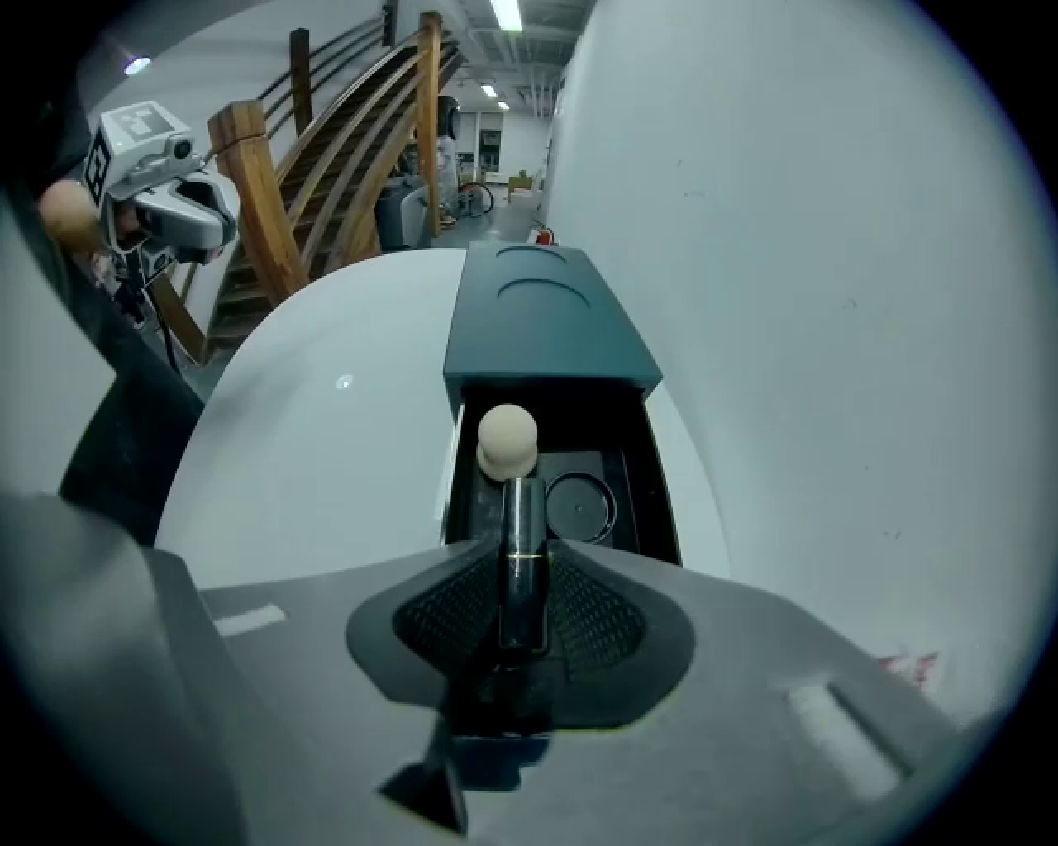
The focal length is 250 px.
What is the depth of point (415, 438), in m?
0.20
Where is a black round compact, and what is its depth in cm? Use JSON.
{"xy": [576, 508], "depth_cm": 16.4}
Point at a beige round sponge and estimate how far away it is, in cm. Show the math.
Location: (508, 437)
Edges: (478, 442), (536, 442)
Span in the image = 536 - 478 = 58 px
Physical span ≈ 3.4 cm
Distance = focal length * physical span / span in the image = 250 * 3.4 / 58 = 14.7 cm
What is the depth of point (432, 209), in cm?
199.1
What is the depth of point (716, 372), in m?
0.20
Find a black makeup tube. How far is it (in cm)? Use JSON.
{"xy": [521, 514], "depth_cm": 12.0}
